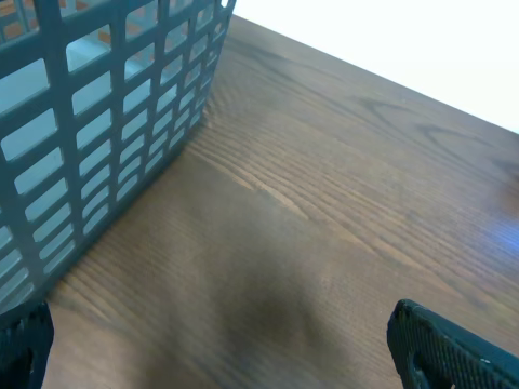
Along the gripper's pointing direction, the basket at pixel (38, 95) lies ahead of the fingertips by 6cm.
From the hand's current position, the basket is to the left.
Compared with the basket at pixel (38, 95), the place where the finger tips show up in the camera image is lower.
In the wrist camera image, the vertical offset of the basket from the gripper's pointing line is 5cm up.
